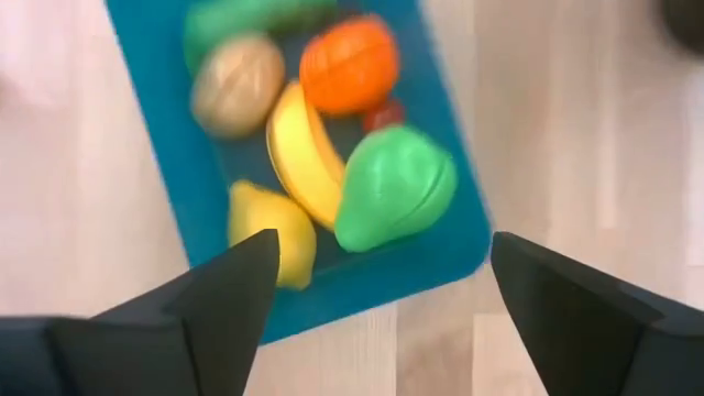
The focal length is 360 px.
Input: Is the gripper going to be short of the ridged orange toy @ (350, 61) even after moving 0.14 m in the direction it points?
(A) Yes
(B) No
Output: B
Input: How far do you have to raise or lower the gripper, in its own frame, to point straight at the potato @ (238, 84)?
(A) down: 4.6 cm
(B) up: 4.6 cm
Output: B
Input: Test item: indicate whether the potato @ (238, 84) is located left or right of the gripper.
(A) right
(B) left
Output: B
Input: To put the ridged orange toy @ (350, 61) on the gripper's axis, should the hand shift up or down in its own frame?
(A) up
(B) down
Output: A
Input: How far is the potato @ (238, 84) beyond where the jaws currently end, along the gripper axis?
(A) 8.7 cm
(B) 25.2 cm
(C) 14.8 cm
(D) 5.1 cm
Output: A
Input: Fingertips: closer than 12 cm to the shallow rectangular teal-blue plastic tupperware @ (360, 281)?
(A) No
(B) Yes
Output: B
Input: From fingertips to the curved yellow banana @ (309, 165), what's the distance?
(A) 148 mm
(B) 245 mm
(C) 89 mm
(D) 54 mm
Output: C
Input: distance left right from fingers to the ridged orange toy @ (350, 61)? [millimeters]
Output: Left: 11 mm
